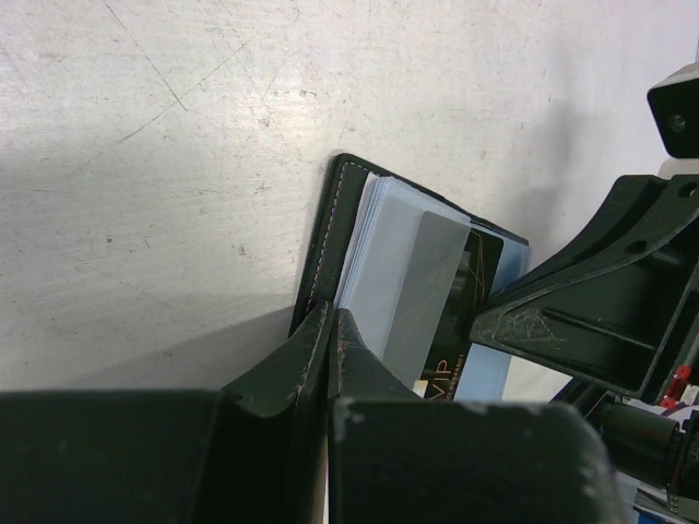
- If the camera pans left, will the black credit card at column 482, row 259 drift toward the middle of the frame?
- No.
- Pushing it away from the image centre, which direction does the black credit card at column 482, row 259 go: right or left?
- Right.
